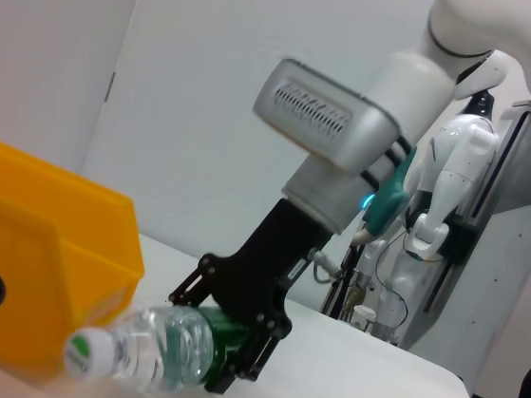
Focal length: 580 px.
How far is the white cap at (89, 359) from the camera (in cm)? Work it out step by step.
True size ≈ 3.2 cm
Endpoints: (89, 328), (89, 380)
Apparent size = 380 - 328 = 52 px
Distance from the camera = focal length · true size / apparent size = 580 · 3.2 / 52 = 35.7 cm
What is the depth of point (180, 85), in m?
0.805
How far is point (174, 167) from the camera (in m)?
0.827
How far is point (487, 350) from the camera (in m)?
1.927
